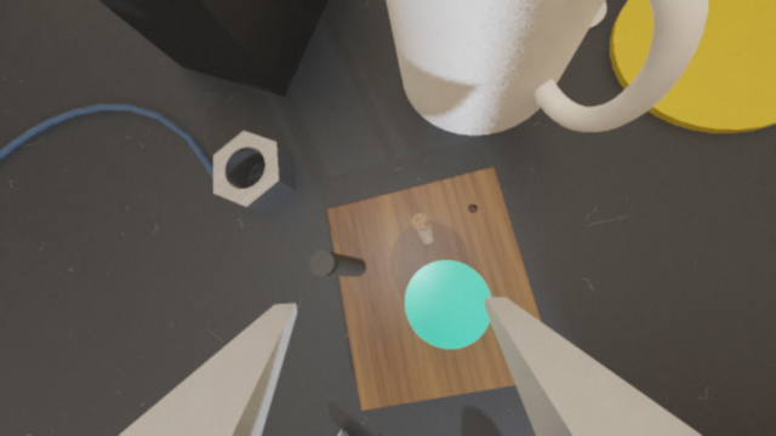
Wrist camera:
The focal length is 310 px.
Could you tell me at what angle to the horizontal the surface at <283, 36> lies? 90 degrees
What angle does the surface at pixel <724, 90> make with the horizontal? 0 degrees
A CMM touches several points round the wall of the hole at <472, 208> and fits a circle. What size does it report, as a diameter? 0.5 cm
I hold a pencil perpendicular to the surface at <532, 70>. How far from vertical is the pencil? 90 degrees
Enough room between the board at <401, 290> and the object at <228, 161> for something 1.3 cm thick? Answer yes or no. yes
